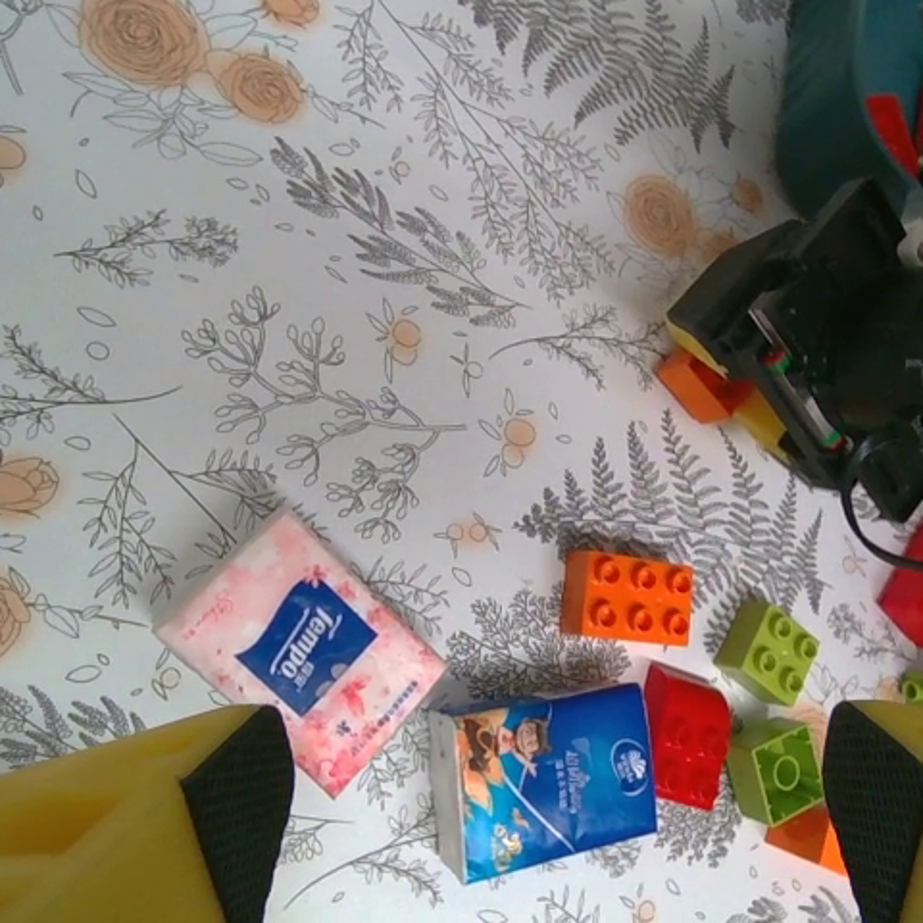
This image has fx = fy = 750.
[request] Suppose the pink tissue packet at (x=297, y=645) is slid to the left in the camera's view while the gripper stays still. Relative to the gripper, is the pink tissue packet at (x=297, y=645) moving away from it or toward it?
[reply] away from it
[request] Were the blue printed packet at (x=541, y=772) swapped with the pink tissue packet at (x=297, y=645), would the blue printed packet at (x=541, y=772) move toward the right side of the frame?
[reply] no
